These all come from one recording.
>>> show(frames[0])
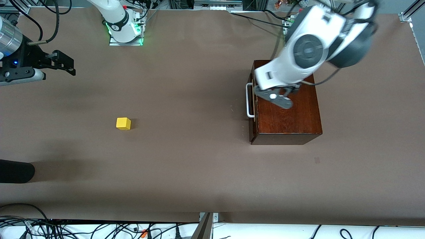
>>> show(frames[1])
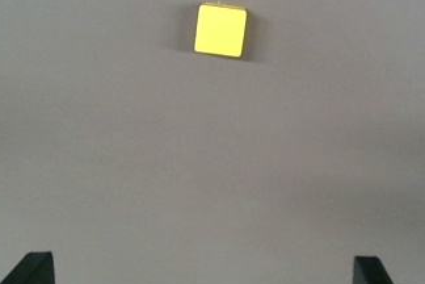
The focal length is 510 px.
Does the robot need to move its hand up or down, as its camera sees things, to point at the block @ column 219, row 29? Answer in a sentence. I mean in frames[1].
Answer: From the wrist cam's viewpoint, getting the tool on the block @ column 219, row 29 means going up.
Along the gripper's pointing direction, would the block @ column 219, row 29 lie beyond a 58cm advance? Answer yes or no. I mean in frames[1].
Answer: No
